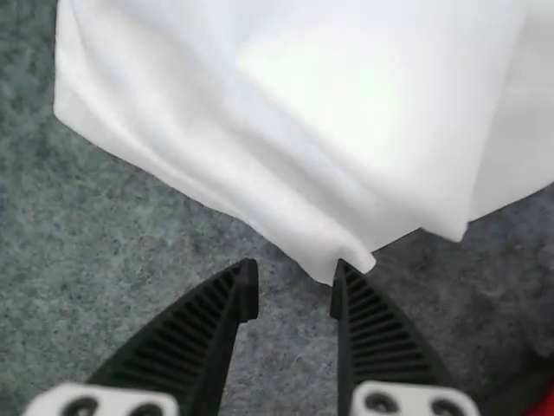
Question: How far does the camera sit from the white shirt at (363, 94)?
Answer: 4.5in

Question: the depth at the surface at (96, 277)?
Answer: 5.6in

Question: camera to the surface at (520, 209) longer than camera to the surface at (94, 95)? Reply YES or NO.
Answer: YES

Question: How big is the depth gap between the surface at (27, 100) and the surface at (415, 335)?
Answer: 1.1in

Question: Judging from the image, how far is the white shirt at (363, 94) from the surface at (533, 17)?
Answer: 2.2in

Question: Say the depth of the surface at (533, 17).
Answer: 4.6in

